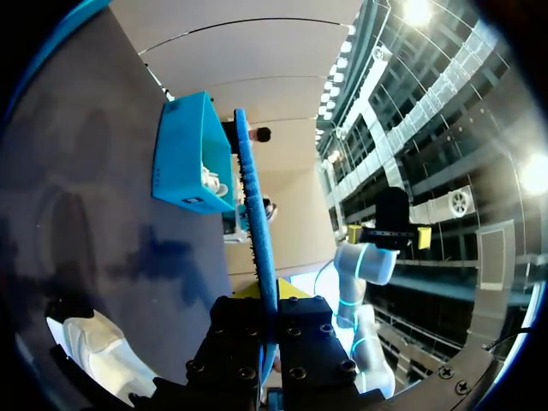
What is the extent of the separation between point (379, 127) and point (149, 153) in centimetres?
603.5

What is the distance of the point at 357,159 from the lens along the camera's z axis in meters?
6.375

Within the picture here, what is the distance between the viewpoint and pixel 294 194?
2.674 meters

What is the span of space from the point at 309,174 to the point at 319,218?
2.489 feet

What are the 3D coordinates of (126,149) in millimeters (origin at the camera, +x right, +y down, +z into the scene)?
(-303, -125, 269)

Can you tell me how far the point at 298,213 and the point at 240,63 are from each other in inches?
80.22

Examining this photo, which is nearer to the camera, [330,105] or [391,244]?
[391,244]

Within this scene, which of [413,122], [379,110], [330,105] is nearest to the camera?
[413,122]

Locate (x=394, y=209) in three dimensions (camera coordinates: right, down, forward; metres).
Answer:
(0.217, -0.001, 0.271)

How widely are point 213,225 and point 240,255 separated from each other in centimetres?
157.7

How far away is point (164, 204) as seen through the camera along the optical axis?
1.408 ft

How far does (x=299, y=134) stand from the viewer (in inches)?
96.86

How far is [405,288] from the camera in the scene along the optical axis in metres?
4.380

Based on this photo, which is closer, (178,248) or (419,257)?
(178,248)

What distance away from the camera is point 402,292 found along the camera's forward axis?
178.27 inches

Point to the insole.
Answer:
(255,215)

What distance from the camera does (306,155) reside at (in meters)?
2.713

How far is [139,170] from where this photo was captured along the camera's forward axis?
1.061 feet
